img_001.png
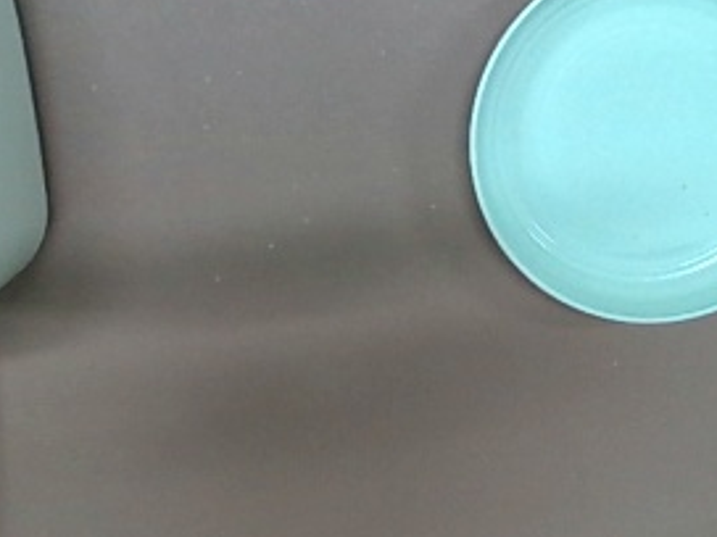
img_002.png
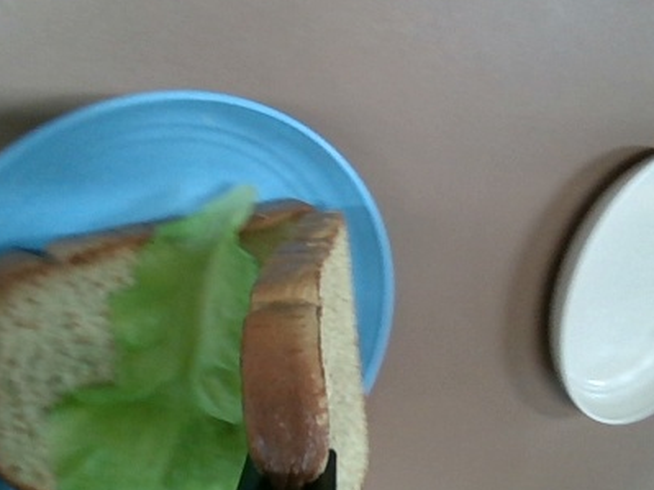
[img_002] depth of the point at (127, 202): 24.9 centimeters
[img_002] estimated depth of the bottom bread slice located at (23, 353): 23.1 centimeters
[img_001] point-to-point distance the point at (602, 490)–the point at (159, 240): 29.3 centimeters
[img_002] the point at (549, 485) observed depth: 47.1 centimeters
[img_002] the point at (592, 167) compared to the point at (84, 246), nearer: the point at (84, 246)
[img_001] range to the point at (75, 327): 57.2 centimeters
